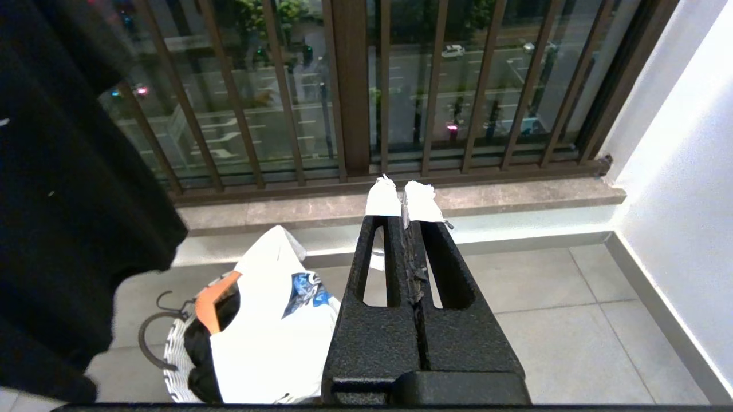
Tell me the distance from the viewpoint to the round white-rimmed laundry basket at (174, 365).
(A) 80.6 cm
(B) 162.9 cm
(A) 80.6 cm
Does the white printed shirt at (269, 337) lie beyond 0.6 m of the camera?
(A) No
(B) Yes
(B) Yes
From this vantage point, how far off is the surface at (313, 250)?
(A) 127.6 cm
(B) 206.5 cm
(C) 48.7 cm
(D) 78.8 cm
(A) 127.6 cm
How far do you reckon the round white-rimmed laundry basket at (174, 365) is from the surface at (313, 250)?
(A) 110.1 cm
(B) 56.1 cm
(B) 56.1 cm
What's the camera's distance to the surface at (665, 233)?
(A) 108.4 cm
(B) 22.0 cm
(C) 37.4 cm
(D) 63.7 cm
(A) 108.4 cm
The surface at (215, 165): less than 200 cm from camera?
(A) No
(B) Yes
(B) Yes
